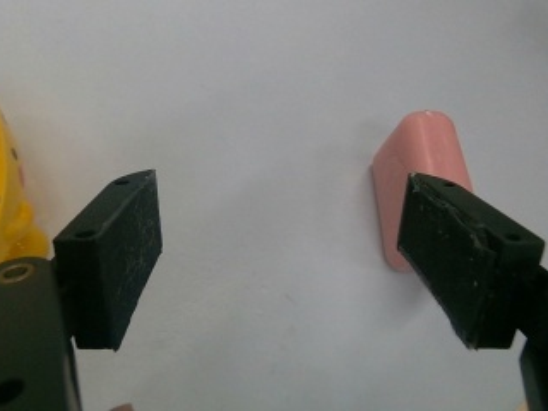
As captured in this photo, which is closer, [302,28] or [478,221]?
[478,221]

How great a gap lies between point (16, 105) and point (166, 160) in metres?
0.102

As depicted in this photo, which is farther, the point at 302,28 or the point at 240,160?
the point at 302,28

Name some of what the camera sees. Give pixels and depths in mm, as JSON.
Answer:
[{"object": "pink block", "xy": [423, 142], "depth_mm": 195}]

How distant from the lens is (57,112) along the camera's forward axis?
0.744 ft

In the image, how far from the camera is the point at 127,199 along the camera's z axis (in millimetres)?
87

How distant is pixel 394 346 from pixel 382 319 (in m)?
0.015

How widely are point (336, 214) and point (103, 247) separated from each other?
171mm

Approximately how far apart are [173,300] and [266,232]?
0.063 meters

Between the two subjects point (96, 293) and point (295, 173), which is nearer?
point (96, 293)

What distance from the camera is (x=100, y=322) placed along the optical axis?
0.076m

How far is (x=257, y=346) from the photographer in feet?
0.614

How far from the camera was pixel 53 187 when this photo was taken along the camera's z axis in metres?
0.205

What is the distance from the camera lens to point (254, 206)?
0.222 metres

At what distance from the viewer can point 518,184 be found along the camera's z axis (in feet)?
0.861

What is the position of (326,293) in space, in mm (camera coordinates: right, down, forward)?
(28, 48, 205)

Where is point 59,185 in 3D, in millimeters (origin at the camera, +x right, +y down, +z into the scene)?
(-123, -11, 206)

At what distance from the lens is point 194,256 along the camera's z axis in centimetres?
20.2
